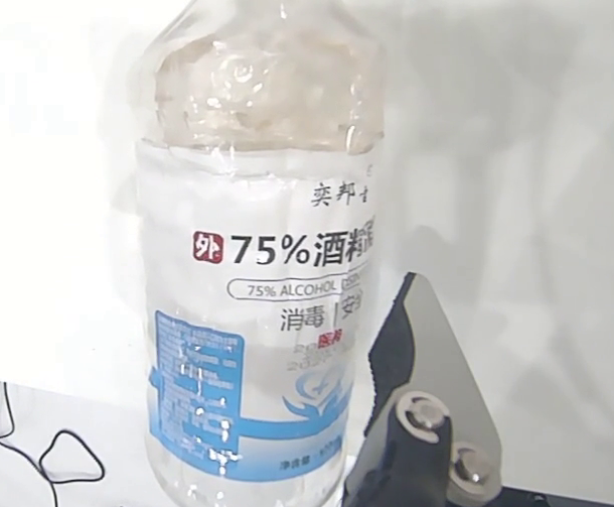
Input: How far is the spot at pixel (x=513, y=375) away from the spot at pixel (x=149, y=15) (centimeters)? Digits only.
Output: 17.3
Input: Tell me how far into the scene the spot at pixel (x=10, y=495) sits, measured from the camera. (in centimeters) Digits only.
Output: 110.6
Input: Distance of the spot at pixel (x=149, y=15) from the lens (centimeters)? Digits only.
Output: 14.6
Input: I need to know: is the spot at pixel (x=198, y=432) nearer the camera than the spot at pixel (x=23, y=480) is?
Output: Yep.
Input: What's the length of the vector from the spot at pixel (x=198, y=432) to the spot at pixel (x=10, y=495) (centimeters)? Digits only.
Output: 137.5
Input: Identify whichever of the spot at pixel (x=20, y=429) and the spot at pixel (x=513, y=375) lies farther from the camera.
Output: spot at pixel (x=20, y=429)
